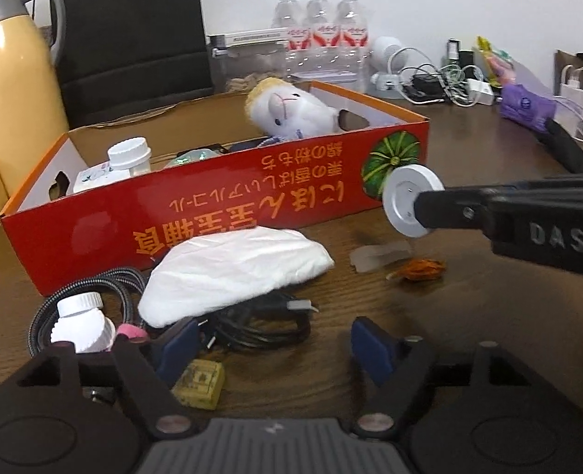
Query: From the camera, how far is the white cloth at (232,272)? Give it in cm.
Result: 17.8cm
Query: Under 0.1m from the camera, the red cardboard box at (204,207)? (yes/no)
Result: no
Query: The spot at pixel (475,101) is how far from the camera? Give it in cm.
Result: 62.8cm
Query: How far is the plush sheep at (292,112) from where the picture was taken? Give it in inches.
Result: 10.3in
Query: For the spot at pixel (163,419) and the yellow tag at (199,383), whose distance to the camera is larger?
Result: the yellow tag at (199,383)
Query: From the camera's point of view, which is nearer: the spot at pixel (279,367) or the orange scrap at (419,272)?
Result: the spot at pixel (279,367)
